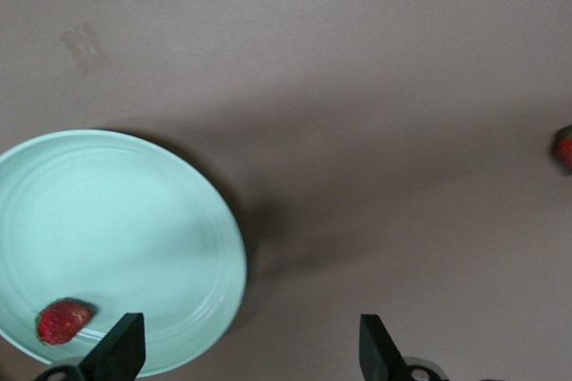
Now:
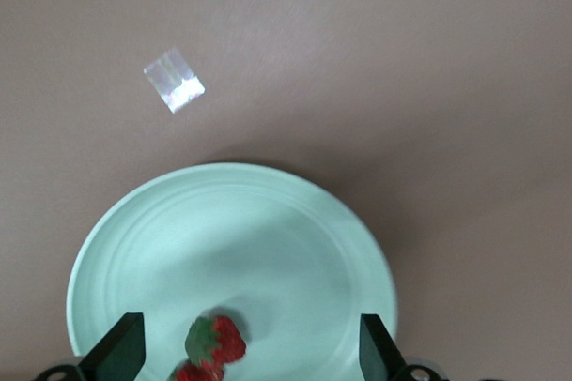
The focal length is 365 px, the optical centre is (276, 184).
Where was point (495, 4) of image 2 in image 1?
[369, 41]
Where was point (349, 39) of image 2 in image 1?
[244, 45]
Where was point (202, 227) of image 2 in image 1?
[93, 181]
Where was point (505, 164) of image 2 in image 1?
[360, 176]
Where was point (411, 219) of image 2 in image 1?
[277, 206]
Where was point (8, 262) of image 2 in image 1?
out of view
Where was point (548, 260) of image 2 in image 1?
[384, 259]
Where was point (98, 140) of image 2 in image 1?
[7, 87]
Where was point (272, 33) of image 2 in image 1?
[177, 26]
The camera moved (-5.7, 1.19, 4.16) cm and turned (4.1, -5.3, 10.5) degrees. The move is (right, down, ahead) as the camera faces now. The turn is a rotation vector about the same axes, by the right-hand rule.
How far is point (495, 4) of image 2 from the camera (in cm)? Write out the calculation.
In image 1: (369, 41)
Lens distortion: small
Without the rotation = (369, 41) rotated by (-4.1, 5.3, -10.5) degrees = (377, 50)
Parallax in x = 377 - 495 = -118 px
Pixels from centre = 377 - 276 = 101 px
Depth = (focal length * move right - pixels from centre * move ahead) / parallax = (365 * (-5.7) - 101 * 4.16) / (-118) = (-2080.5 - 420.16) / (-118) = -2500.66 / (-118) = 21.2 cm
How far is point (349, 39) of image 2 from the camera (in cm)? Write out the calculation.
In image 1: (244, 45)
Lens distortion: small
Without the rotation = (244, 45) rotated by (-4.1, 5.3, -10.5) degrees = (256, 80)
Parallax in x = 256 - 349 = -93 px
Pixels from centre = 256 - 276 = -20 px
Depth = (focal length * move right - pixels from centre * move ahead) / parallax = (365 * (-5.7) - (-20) * 4.16) / (-93) = (-2080.5 - (-83.2)) / (-93) = -1997.3 / (-93) = 21.5 cm
